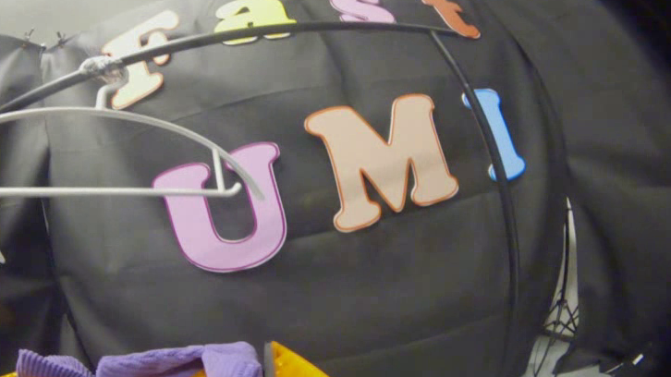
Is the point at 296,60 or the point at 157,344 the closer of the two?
the point at 157,344

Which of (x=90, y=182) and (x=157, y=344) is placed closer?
(x=157, y=344)

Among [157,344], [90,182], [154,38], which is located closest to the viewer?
[157,344]

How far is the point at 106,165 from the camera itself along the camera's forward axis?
1.891 feet

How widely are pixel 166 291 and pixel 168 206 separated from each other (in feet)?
0.741

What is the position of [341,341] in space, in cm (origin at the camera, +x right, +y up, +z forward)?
(3.4, -39.3, 60.0)

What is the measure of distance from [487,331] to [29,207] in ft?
4.120

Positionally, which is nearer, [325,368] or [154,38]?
[325,368]

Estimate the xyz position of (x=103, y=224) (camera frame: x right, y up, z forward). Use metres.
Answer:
(-0.536, -0.083, 0.529)

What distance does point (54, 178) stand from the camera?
52.7 cm

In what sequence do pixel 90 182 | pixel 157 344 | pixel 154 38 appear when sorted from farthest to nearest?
pixel 154 38, pixel 90 182, pixel 157 344

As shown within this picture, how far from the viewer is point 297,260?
2.067 feet

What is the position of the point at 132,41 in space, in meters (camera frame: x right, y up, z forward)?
(-0.571, 0.559, 0.652)

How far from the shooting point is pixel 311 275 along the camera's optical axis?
2.058ft

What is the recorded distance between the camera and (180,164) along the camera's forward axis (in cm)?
61.6

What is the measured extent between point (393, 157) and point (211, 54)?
0.565 metres

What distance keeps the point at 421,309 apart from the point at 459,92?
2.169ft

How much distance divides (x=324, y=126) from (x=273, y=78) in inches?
7.94

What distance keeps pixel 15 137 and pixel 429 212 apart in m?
1.067

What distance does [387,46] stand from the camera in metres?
0.774

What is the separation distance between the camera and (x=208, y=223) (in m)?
0.618

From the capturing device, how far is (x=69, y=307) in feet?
1.378

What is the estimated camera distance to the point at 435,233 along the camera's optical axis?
68.8cm
